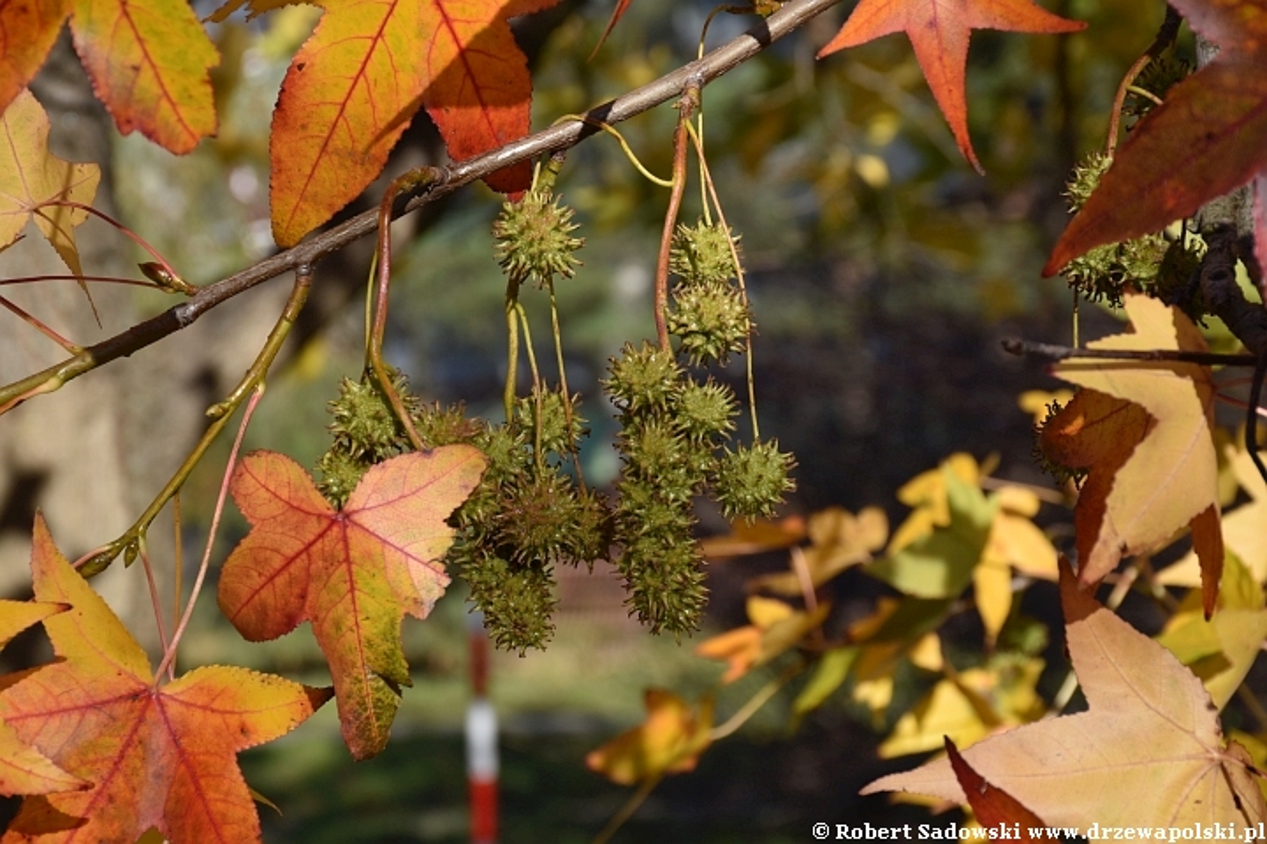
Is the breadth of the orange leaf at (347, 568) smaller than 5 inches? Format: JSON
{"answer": true}
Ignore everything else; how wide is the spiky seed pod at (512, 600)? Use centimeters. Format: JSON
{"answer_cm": 2.8}
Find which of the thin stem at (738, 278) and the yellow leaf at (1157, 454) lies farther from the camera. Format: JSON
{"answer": "thin stem"}
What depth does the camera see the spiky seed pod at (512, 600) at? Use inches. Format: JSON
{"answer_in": 25.1}
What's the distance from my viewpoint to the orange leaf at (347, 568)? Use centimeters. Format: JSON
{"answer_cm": 61.1}
